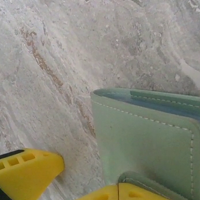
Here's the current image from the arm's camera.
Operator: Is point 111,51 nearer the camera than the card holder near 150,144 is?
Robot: No
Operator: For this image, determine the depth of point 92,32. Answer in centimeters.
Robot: 13.8 centimeters
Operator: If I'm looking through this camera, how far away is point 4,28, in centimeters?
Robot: 23.3 centimeters
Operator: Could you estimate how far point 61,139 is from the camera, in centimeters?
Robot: 20.0 centimeters
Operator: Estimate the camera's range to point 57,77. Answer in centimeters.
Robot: 18.0 centimeters
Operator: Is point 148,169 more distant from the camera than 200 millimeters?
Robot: No
